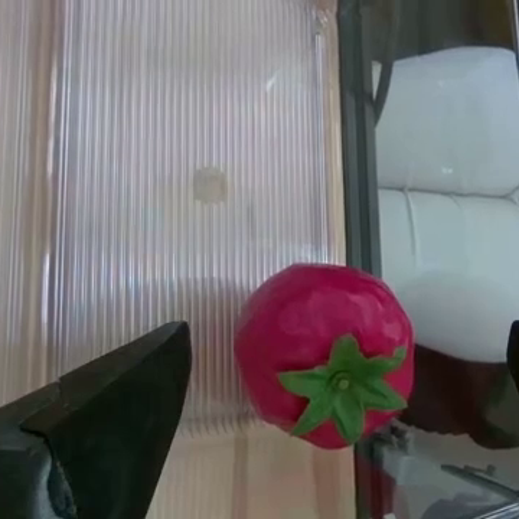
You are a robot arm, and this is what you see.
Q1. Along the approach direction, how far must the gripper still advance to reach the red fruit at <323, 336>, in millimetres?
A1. 30

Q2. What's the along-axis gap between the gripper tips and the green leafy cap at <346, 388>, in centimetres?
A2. 2.7

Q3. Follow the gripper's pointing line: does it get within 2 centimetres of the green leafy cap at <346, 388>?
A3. no

